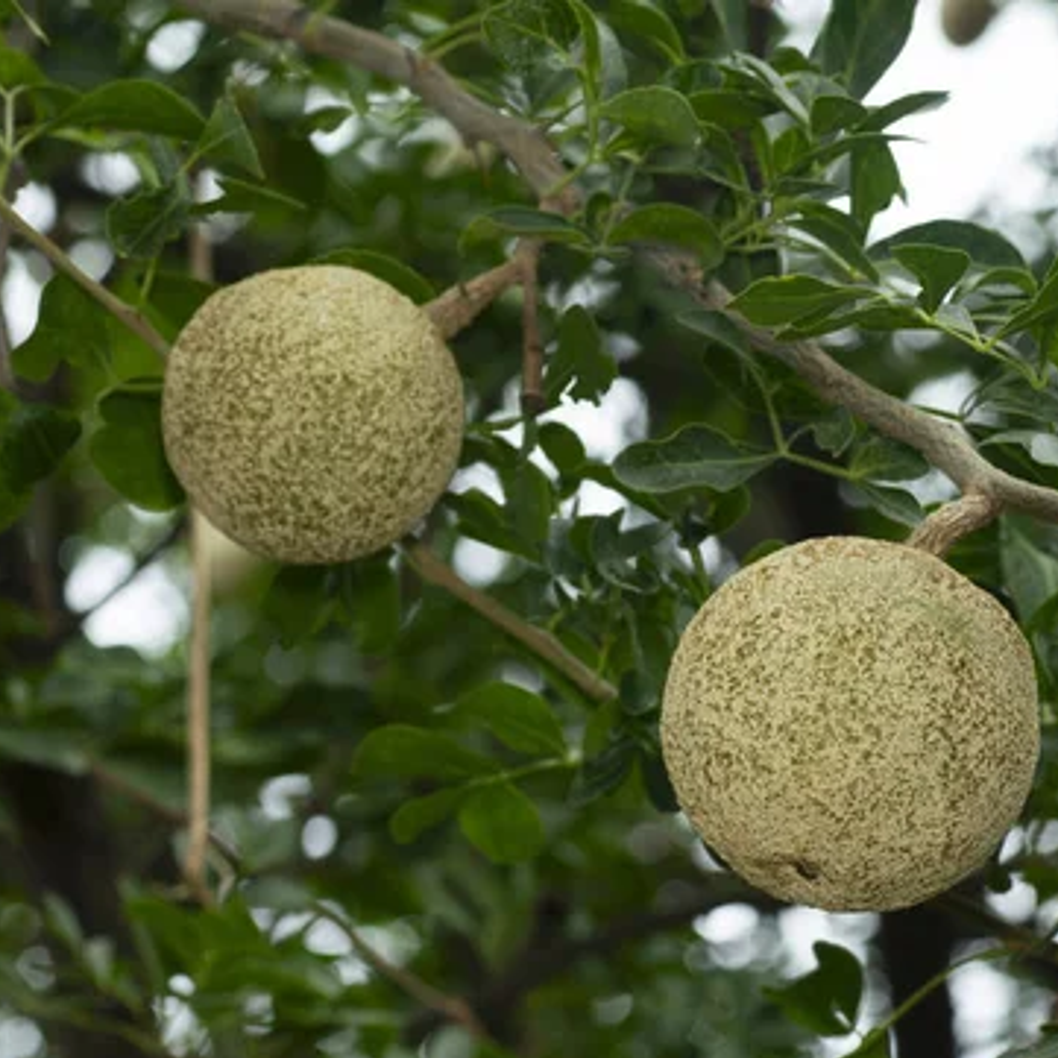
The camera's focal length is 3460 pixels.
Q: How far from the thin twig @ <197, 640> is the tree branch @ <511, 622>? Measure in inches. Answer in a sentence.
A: Between the tree branch @ <511, 622> and the thin twig @ <197, 640>, the distance is 7.3 inches.
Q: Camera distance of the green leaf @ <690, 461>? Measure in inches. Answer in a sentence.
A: The depth at the green leaf @ <690, 461> is 25.4 inches.
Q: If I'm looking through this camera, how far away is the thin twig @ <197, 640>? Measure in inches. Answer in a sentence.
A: Relative to the camera, the thin twig @ <197, 640> sits at a depth of 35.1 inches.
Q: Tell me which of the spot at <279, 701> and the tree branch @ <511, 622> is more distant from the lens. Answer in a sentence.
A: Out of the spot at <279, 701> and the tree branch @ <511, 622>, the one further from the camera is the spot at <279, 701>.
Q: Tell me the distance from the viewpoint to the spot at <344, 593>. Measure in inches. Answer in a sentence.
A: In camera coordinates, the spot at <344, 593> has a depth of 30.0 inches.
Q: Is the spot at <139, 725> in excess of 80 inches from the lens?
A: no
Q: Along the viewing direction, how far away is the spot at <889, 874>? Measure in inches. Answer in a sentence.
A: The distance from the camera to the spot at <889, 874> comes out to 22.8 inches.
